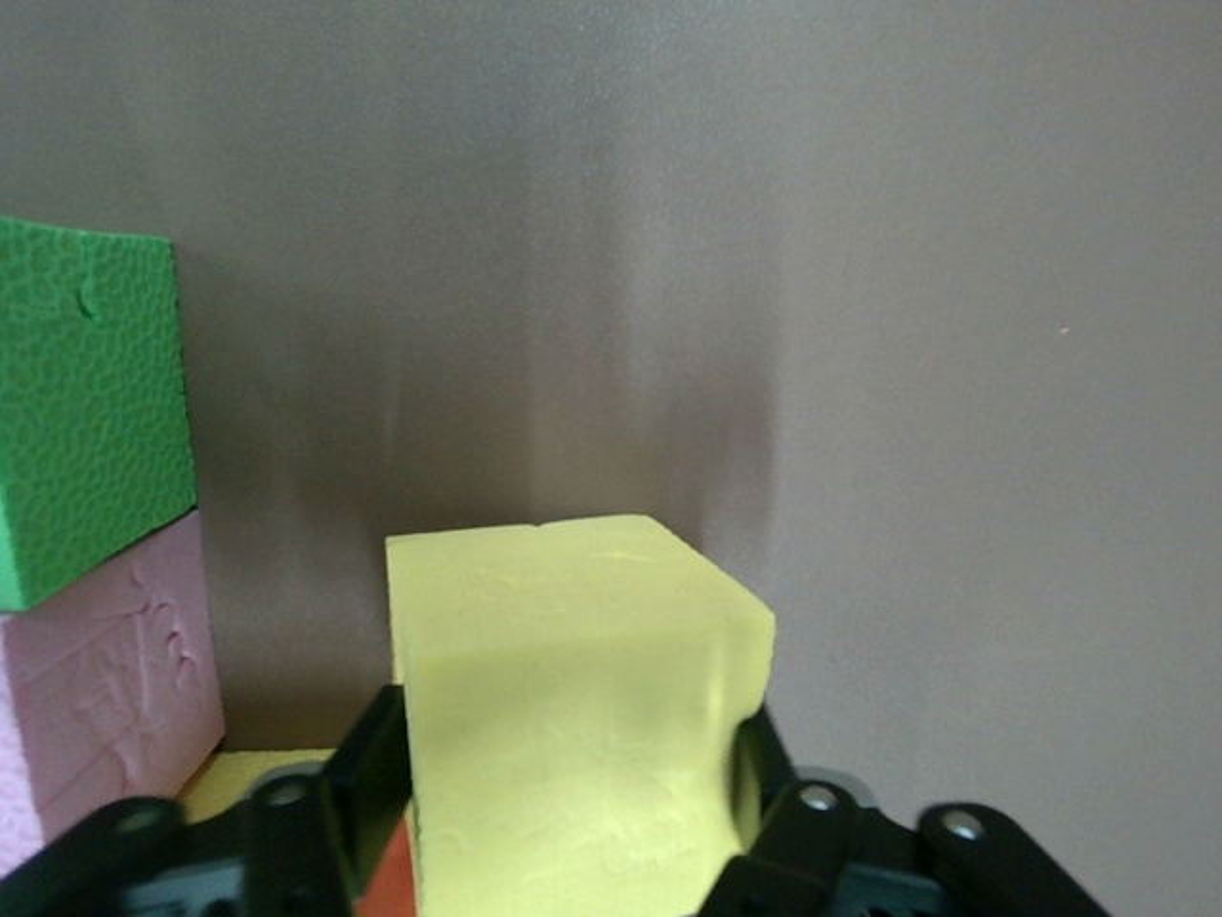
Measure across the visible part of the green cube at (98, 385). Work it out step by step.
Real size: about 5.9 cm
Opposite edges: (98, 234), (98, 564)
Apparent size = 564 - 234 = 330 px
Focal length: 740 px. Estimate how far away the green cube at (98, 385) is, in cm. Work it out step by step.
Distance = focal length * real size / apparent size = 740 * 5.9 / 330 = 13.2 cm
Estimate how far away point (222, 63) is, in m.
0.150
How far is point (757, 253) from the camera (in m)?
0.168
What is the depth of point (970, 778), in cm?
20.6
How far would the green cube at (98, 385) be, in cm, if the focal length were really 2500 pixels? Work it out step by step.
Distance = focal length * real size / apparent size = 2500 * 5.9 / 330 = 44.7 cm
